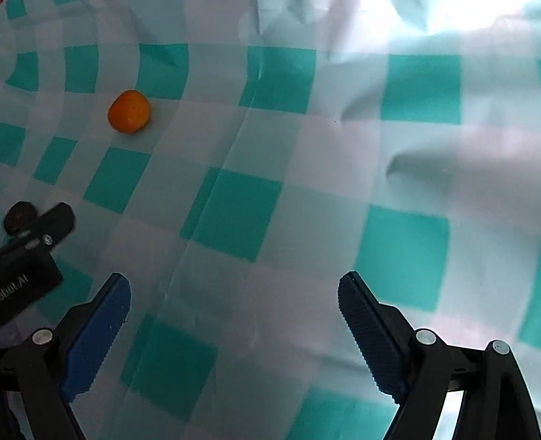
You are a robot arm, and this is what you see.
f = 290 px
Point to the cloth, then give the depth in cm.

<399, 170>, 17 centimeters

How far away does the spot at pixel <135, 369> sit from the point where this was shot? Roughly is fine.

16 centimeters

Does the spot at pixel <137, 169> sit beyond the 9 centimeters mark from the camera? Write 1 for yes and 0 for no.

1

